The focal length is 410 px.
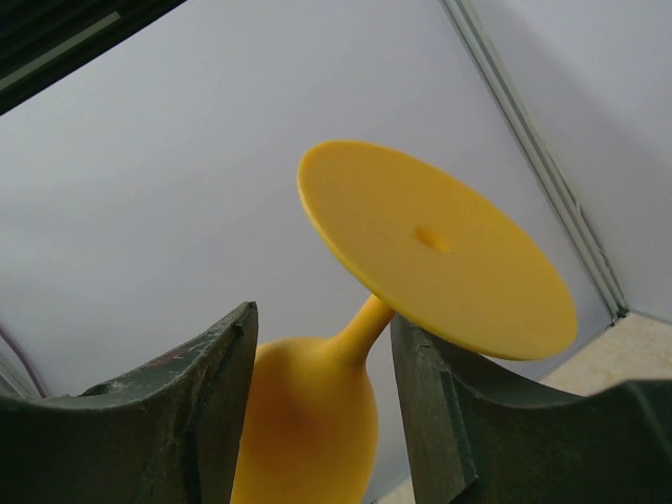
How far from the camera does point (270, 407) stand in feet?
0.415

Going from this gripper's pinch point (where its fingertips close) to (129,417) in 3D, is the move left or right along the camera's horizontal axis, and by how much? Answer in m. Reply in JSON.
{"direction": "left", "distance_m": 0.024}

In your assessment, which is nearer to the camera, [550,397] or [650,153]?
[550,397]

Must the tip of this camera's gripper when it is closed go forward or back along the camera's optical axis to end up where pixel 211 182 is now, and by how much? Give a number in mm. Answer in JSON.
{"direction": "forward", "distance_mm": 564}

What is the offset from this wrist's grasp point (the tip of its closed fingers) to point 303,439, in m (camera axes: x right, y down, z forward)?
(-0.006, 0.036, -0.024)

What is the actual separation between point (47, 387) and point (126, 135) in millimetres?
461

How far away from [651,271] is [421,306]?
0.859 meters

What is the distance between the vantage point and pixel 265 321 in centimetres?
75.8

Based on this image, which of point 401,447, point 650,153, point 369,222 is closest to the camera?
point 369,222

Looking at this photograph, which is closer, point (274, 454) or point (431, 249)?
point (431, 249)

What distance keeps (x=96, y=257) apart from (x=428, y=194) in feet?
2.373

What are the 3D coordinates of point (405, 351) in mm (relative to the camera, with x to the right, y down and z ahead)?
(21, 29, 124)

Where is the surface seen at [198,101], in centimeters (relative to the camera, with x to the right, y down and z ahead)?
(-23.2, -26.1, 69.3)

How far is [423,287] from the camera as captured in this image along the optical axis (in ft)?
0.296

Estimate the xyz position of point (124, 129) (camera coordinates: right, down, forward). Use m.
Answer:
(-0.353, -0.210, 0.680)

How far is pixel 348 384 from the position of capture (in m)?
0.131

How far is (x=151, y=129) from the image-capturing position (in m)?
0.687

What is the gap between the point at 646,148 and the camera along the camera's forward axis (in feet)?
1.954

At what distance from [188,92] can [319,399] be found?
69.0 cm

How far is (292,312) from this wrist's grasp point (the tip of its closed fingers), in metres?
0.626

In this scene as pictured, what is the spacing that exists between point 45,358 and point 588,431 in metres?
0.866

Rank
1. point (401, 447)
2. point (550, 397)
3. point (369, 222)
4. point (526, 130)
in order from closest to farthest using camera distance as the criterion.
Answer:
1. point (550, 397)
2. point (369, 222)
3. point (526, 130)
4. point (401, 447)

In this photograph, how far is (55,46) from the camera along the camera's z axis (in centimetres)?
219.8

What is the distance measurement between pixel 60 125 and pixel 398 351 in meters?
0.748

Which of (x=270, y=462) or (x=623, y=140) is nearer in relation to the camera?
(x=270, y=462)

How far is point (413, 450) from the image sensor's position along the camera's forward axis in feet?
0.373

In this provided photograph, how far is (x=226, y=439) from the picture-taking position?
0.340 feet
